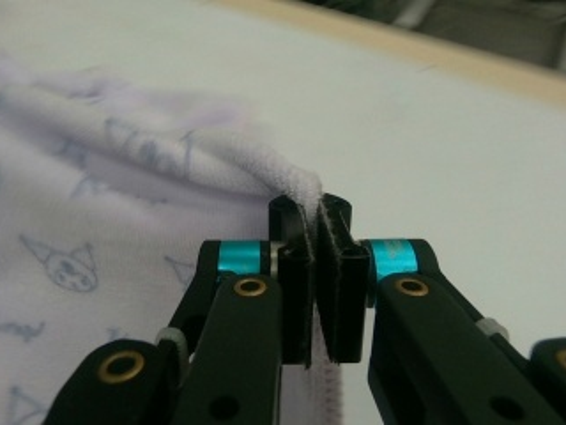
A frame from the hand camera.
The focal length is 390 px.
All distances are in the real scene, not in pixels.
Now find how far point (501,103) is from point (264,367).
About 28.5 cm.
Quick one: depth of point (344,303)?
I'd estimate 8.1 cm.
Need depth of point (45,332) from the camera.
Approximately 16.2 cm.
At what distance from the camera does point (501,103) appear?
Estimated at 27.2 cm.
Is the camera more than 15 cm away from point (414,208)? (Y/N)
Y.
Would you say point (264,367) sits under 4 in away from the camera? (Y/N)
Y.
